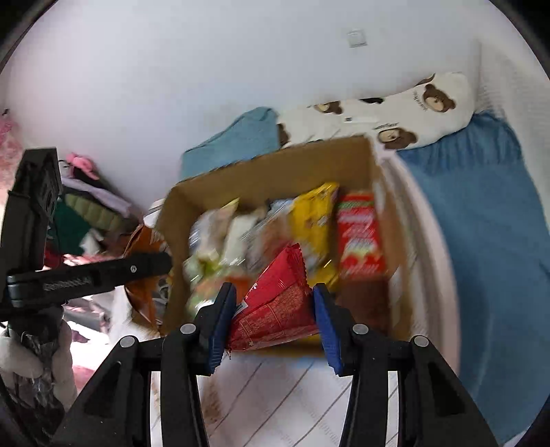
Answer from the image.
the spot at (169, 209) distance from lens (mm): 358
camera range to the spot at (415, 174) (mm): 341
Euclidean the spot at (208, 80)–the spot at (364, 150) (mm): 1010
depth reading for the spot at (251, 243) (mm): 284
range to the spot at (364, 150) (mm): 271
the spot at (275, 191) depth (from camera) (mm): 364
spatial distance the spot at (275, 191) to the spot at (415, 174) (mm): 283
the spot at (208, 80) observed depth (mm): 851
